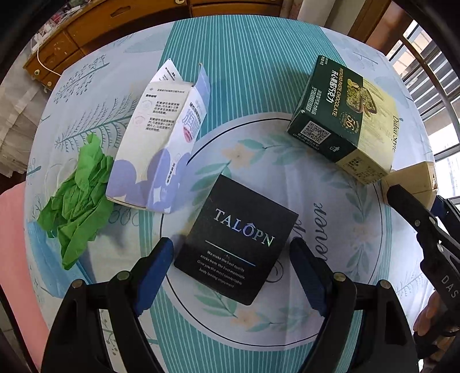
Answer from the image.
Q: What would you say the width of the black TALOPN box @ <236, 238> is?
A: About 60 millimeters.
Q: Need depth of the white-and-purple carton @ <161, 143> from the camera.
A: About 94 millimeters.
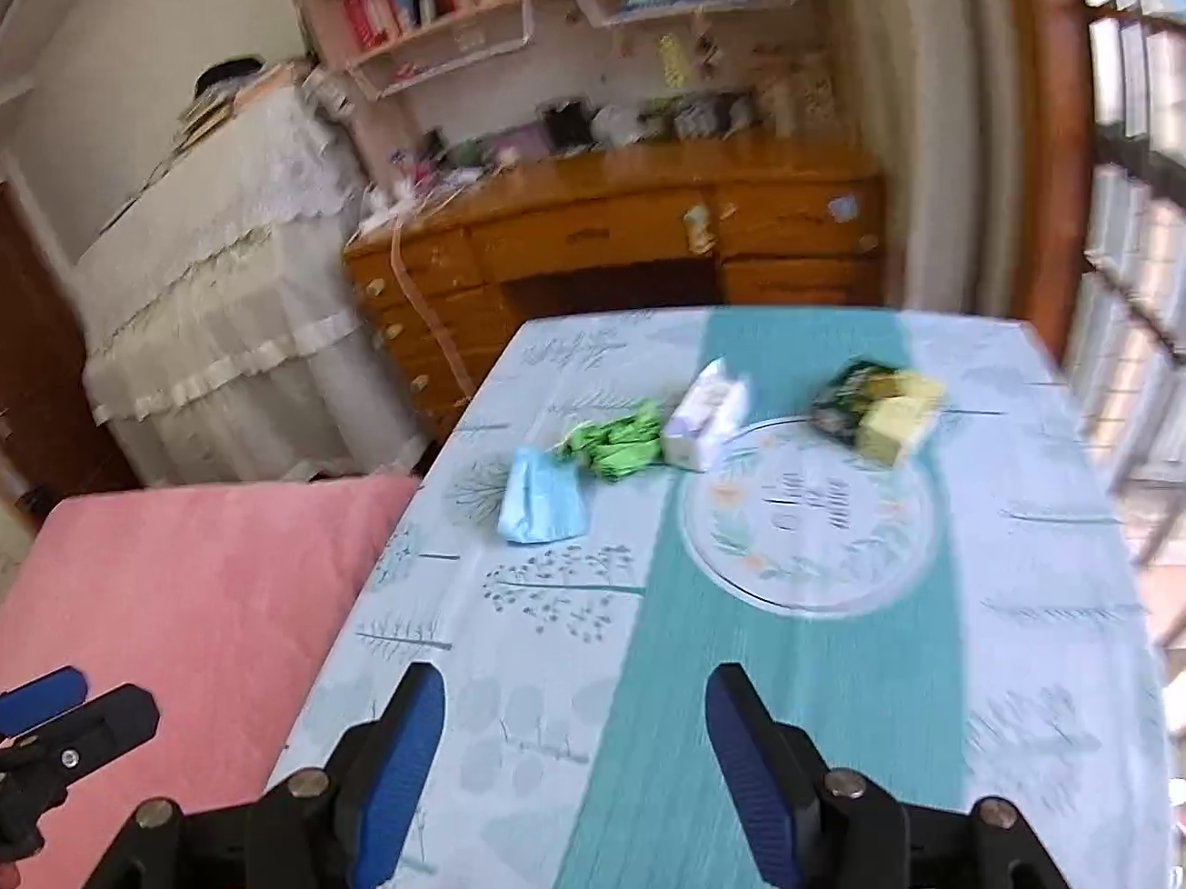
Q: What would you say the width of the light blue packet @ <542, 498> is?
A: About 66 millimeters.
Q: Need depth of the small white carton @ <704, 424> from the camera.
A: About 441 millimeters.
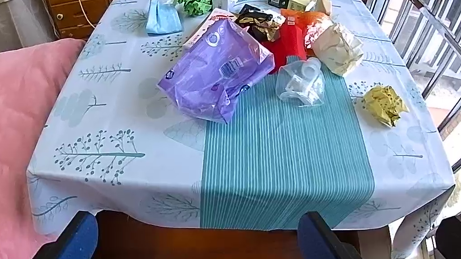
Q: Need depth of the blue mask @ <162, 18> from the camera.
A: About 490 millimeters.
